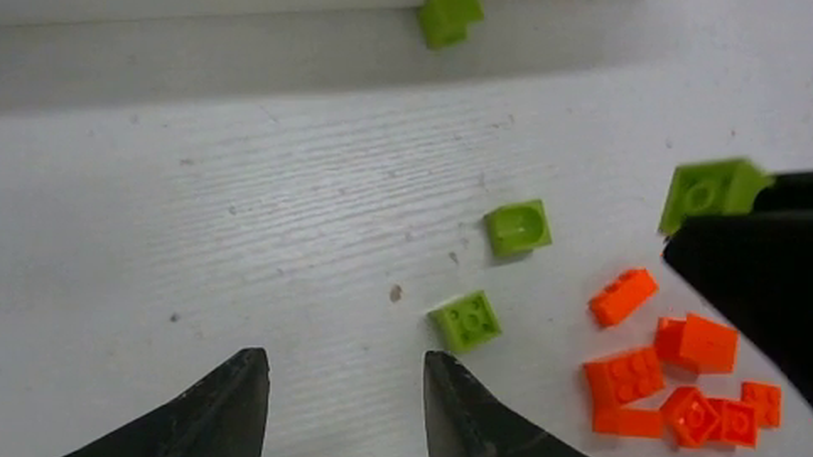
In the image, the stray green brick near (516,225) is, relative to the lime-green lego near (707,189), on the left.
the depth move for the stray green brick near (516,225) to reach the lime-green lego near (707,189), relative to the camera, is closer
